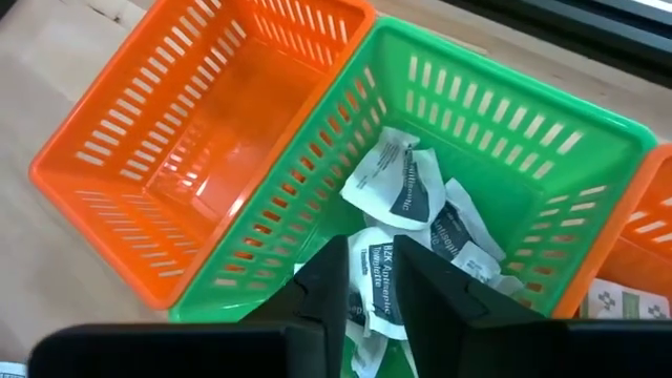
The arm brings its fingertips to the white packet at (380, 282) by translating the gripper 0.006 m right, 0.035 m down and 0.030 m forward.
